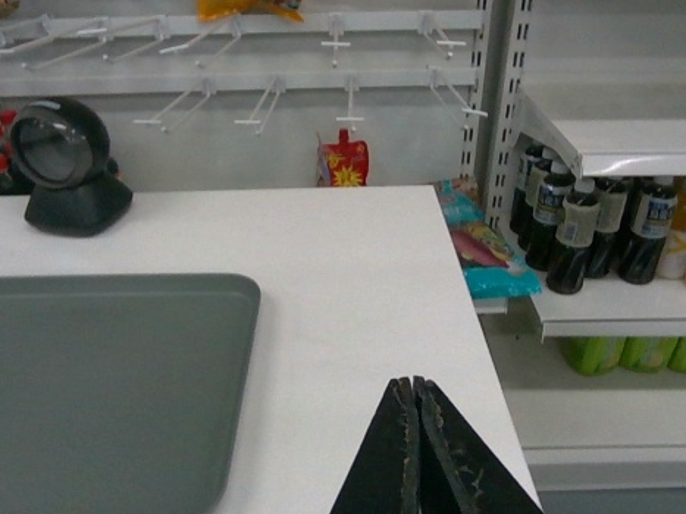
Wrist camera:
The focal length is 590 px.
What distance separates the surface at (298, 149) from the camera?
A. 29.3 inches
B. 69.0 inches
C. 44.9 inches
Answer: C.
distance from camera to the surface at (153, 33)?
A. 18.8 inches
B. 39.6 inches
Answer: B.
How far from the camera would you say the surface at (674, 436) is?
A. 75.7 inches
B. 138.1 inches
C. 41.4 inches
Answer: C.
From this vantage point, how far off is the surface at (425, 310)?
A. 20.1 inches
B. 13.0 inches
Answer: A.
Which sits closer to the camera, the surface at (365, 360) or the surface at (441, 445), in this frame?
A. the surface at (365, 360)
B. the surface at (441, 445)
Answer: B.
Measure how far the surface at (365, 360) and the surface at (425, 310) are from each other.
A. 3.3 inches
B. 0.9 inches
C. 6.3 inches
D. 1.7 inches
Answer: A.
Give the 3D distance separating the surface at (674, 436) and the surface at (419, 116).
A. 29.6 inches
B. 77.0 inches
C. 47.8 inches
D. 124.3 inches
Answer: A.
